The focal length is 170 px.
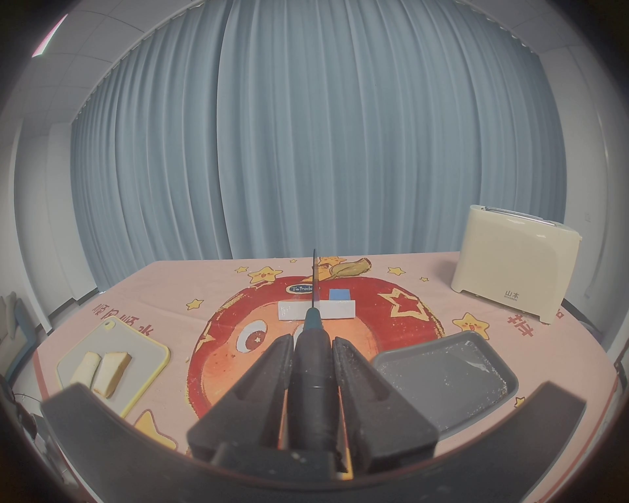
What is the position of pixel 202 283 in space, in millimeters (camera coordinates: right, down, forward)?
(-273, 77, 366)

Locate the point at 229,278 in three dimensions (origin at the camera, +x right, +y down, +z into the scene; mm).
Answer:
(-204, 66, 384)

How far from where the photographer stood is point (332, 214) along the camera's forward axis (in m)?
0.93

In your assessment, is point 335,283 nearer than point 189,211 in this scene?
Yes

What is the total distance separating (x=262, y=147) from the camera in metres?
0.83

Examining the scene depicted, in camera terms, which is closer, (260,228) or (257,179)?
(257,179)

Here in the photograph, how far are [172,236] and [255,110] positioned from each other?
1069mm

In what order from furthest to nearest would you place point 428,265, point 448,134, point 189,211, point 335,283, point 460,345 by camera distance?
point 189,211, point 448,134, point 428,265, point 335,283, point 460,345

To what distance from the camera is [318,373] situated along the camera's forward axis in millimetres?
68

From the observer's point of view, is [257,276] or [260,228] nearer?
[257,276]

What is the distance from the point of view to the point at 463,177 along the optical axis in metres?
0.76

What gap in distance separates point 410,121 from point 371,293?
38.38 inches

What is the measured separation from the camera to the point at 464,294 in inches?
10.04

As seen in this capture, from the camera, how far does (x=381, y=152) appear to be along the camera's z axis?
789mm

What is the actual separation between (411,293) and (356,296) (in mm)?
106

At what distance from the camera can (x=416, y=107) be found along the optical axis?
670mm

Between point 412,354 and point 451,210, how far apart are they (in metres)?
1.07

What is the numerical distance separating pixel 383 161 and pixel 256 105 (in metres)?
0.76

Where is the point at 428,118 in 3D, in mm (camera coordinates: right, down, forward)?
(633, -739, 674)

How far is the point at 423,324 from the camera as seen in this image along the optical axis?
21.3cm

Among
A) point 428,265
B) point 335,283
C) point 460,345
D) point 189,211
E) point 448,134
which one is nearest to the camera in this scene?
point 460,345

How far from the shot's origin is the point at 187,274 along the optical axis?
414mm

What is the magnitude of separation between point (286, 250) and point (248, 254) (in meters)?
0.25
